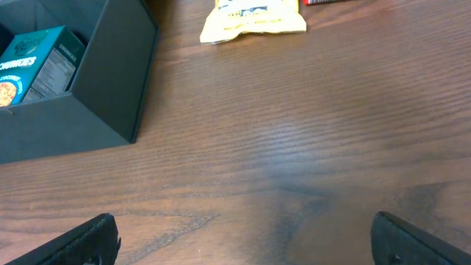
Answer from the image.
What advance is still needed to bring the fingertips level with the teal carton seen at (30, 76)?
1: 13 cm 2: 21 cm
Answer: 2
Are the gripper and the yellow pack aligned to within 3 cm?
1: No 2: Yes
Answer: 1
Looking at the image, is the teal carton situated on the gripper's left or right?
1: right 2: left
Answer: 2
Along the direction of approach, how far does the yellow pack lie ahead of the tips?
1: 15 cm 2: 10 cm 3: 7 cm 4: 23 cm
Answer: 4
